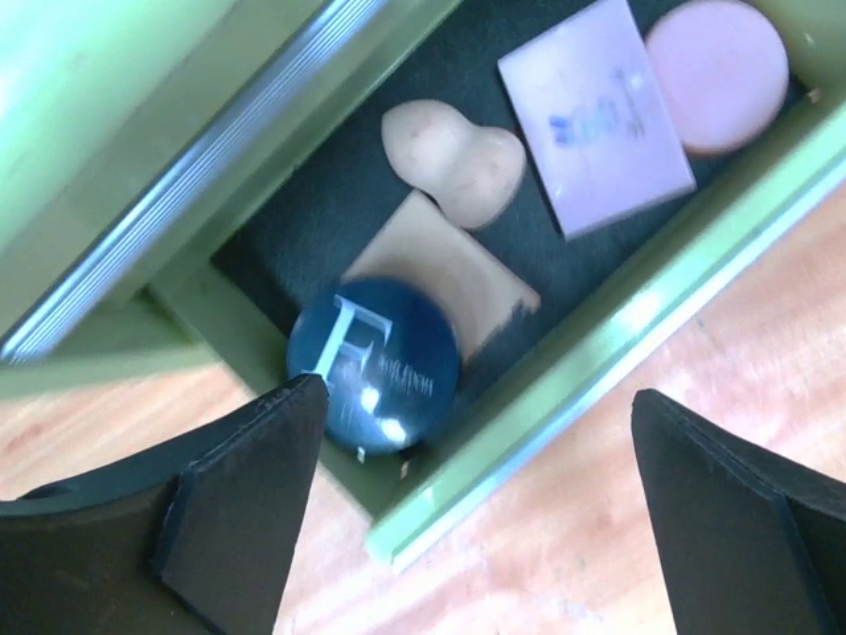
Which piece, right or left, would the pink square land in if the picture were sliced top to bottom at a point between the dark compact and the pink square?
right
Panning which way, right or left, would be a mistake if you want the pink square centred in the shot?
left
Rotate this image 180 degrees: would the pink square then appear higher than the dark compact?
no
